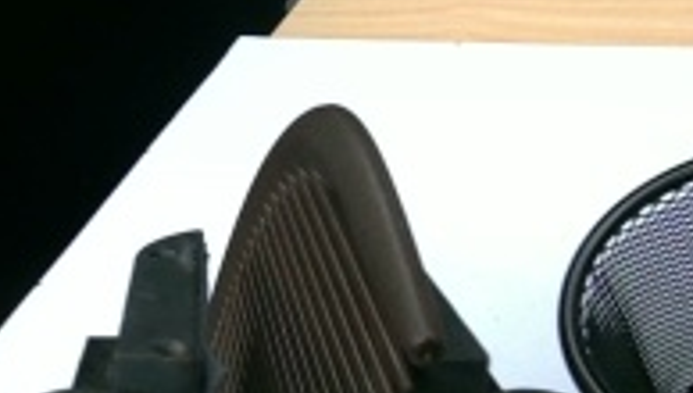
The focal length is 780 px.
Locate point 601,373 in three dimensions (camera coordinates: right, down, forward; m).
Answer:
(0.058, 0.042, 0.192)

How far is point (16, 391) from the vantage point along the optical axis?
44.3 cm

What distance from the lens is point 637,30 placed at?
0.433 metres

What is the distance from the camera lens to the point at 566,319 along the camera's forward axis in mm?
202

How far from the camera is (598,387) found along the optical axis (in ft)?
0.612

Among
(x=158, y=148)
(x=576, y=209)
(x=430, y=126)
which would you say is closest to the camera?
(x=576, y=209)

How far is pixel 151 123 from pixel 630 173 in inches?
45.62

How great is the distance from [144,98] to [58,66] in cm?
18.5

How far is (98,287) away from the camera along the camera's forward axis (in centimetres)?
47.4

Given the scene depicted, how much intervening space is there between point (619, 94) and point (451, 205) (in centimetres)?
8.8

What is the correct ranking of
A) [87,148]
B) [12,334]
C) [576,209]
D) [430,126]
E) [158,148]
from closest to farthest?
[576,209], [430,126], [12,334], [158,148], [87,148]

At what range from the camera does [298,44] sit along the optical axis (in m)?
0.550

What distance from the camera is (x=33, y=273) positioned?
1.250m

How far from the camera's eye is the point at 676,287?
0.239 m

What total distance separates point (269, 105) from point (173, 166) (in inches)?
3.08

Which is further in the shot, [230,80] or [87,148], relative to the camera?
[87,148]

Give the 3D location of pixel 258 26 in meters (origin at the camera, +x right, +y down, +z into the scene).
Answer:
(-0.182, -0.339, 1.576)

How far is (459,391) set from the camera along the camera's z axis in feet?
0.250

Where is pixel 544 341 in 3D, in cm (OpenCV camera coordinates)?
(7.4, 5.6, 31.6)

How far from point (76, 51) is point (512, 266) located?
1.077 meters

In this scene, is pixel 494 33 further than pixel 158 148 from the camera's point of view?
No

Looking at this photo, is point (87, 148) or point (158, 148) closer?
point (158, 148)

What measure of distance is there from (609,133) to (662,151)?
0.027 meters
